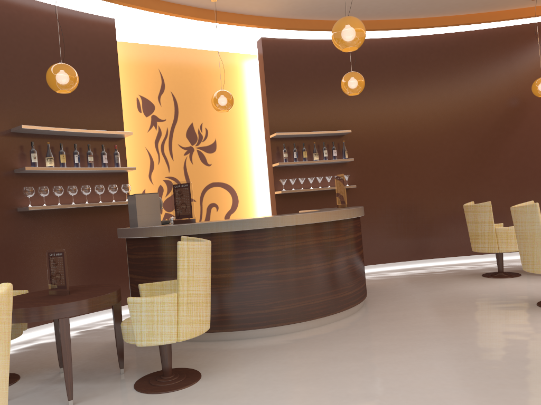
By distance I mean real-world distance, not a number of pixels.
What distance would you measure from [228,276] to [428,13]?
5579 mm

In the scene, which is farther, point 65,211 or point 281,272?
point 65,211

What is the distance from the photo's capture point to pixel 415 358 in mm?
3408

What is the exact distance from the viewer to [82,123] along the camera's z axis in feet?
18.7

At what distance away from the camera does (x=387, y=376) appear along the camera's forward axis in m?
3.11

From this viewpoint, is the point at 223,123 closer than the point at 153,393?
No

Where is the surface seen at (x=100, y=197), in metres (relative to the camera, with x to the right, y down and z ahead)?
(-2.06, -0.06, 5.67)

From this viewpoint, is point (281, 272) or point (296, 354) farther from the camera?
point (281, 272)

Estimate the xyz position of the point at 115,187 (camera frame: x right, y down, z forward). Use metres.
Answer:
(-1.91, -0.18, 5.76)

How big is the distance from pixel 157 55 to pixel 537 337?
20.1 feet

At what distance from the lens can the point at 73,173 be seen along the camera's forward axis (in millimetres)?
5585

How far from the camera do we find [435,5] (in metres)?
7.04

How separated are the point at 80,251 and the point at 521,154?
6.82 meters

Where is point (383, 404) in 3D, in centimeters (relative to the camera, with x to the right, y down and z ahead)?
(65, 116, 270)

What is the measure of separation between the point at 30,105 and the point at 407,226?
5.71 metres

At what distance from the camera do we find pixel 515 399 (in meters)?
2.62

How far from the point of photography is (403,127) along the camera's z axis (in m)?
7.72

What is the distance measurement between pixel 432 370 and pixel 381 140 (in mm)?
5073

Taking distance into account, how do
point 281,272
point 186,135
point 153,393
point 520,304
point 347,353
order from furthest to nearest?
point 186,135 → point 520,304 → point 281,272 → point 347,353 → point 153,393

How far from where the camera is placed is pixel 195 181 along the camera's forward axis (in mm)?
7347

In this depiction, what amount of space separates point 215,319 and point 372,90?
4974 millimetres

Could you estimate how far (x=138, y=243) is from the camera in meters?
4.65

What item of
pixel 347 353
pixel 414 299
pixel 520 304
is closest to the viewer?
pixel 347 353
